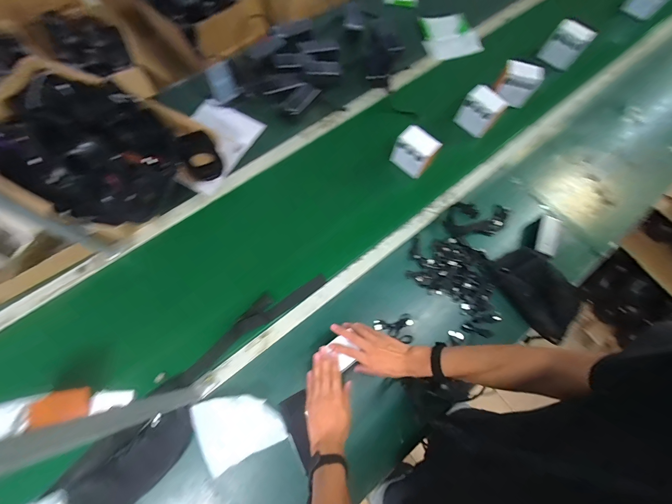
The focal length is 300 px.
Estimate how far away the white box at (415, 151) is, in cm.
89.7
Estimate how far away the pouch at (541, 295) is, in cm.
78.6
